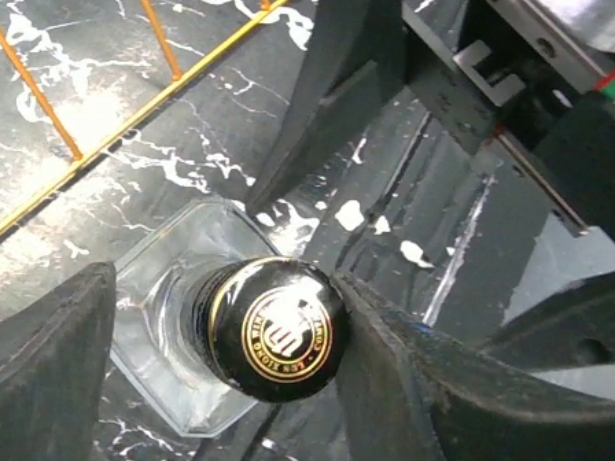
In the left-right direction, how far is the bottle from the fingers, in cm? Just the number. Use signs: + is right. +0.3
